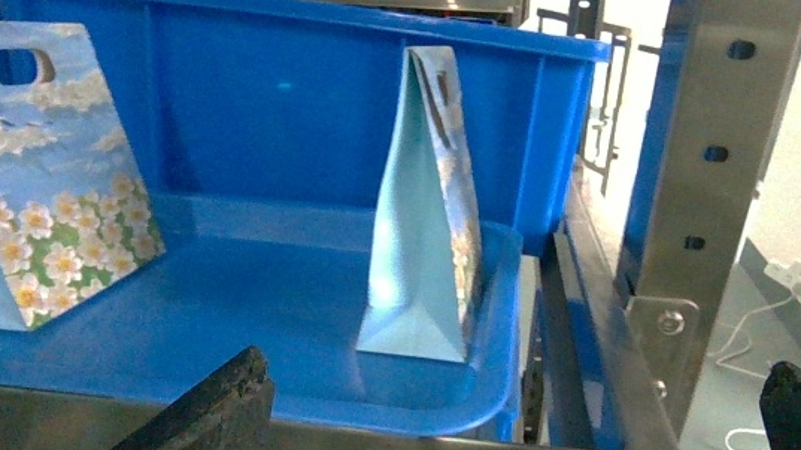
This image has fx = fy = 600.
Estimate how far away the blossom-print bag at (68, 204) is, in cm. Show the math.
Real size ≈ 16.9 cm
Endpoints: (68, 24), (68, 310)
Apparent size = 310 − 24 = 286 px
Distance = focal length × real size / apparent size = 600 × 16.9 / 286 = 35.5 cm
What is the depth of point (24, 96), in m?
0.313
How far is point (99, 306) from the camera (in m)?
0.339
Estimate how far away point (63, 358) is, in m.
0.292
